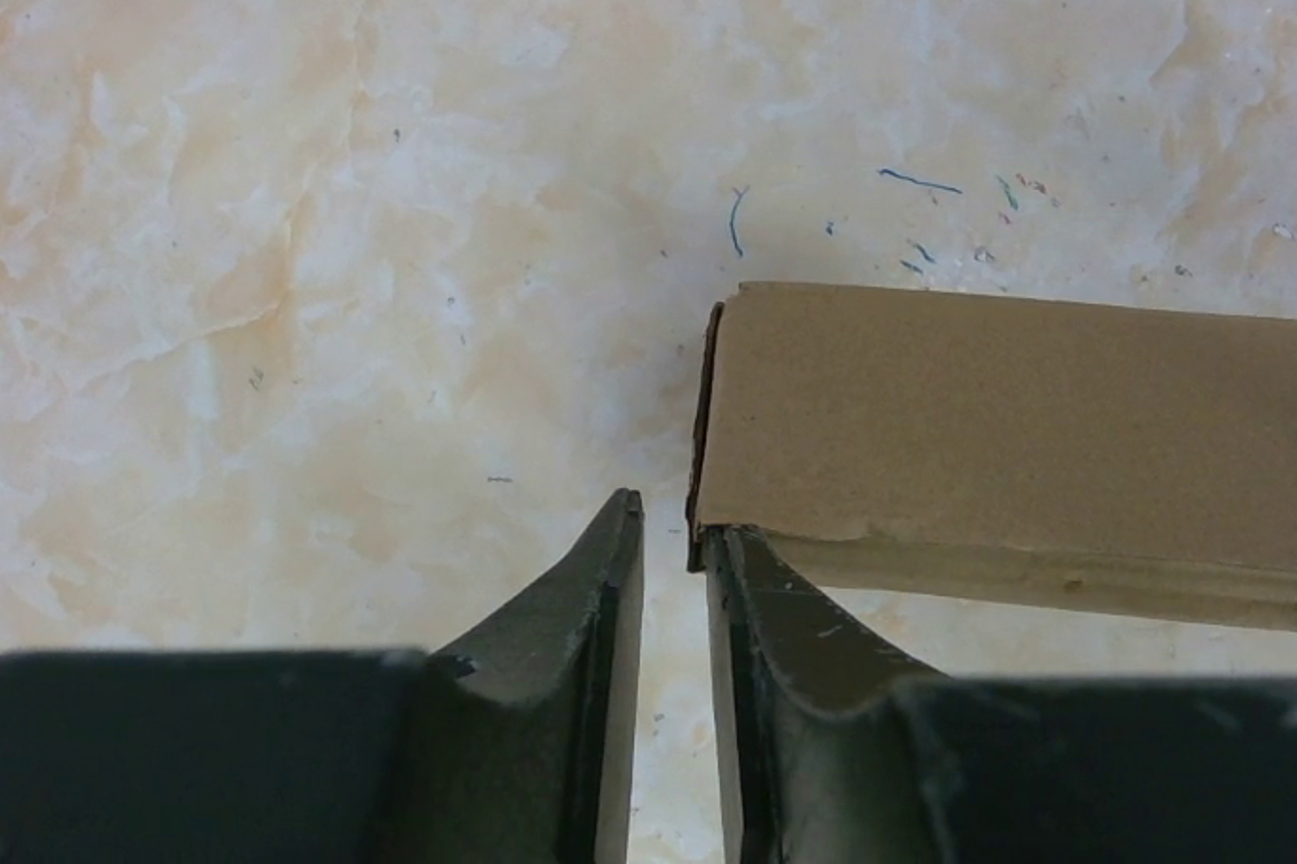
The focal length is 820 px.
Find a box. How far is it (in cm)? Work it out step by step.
Location: (1149, 464)
Opposite edges: (1073, 609), (1102, 307)
Size in pixels = √((1102 - 1073)² + (609 - 307)²) = 303 px
Real size ≈ 5.2 cm
Depth = focal length · real size / size in pixels = 820 · 5.2 / 303 = 14.1 cm
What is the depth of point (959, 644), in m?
0.237
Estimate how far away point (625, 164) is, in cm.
24.6
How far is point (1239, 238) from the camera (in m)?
0.233
